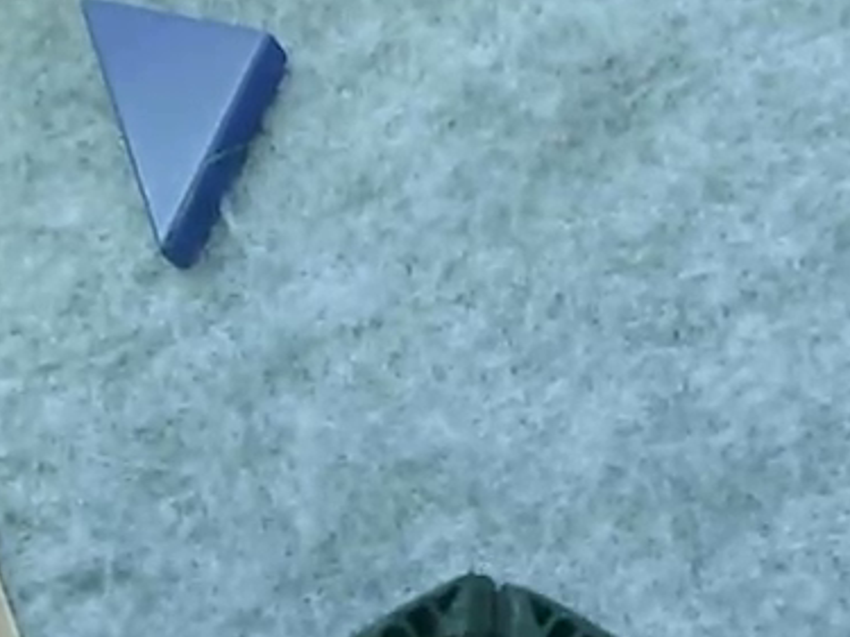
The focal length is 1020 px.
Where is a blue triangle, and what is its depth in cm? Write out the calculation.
Position in the image: (191, 85)
Opposite edges: (125, 136), (278, 86)
Size in the image = √((278 - 125)² + (136 - 86)²) = 161 px
Physical size ≈ 3.0 cm
Distance from the camera = focal length · physical size / size in the image = 1020 · 3.0 / 161 = 19.0 cm
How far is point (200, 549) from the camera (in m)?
0.171
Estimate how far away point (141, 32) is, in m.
0.199
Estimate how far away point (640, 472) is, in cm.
15.8
